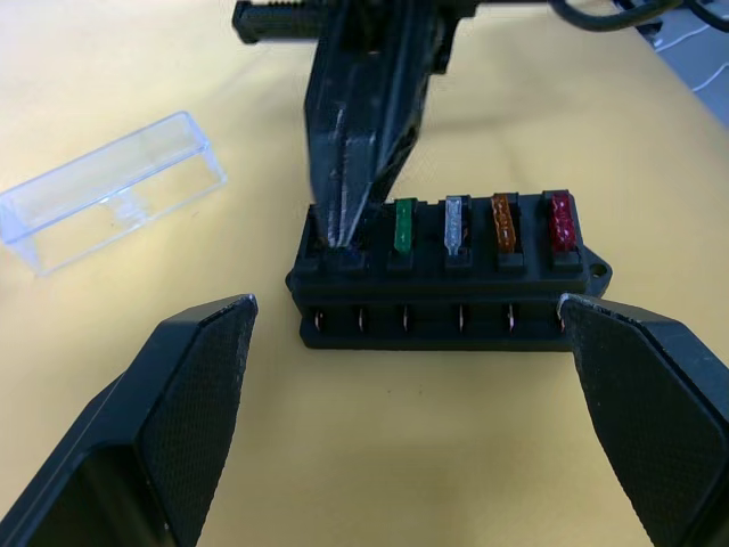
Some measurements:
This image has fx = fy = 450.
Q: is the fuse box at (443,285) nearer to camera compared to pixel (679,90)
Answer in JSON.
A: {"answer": true}
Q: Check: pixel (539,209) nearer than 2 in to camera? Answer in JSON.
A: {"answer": false}
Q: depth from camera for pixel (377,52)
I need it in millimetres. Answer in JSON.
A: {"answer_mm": 119}
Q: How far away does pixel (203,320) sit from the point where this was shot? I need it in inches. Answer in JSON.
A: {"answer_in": 3.1}
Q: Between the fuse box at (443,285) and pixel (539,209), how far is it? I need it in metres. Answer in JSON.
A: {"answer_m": 0.043}
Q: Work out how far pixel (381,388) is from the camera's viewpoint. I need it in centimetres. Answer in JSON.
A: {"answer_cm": 14.9}
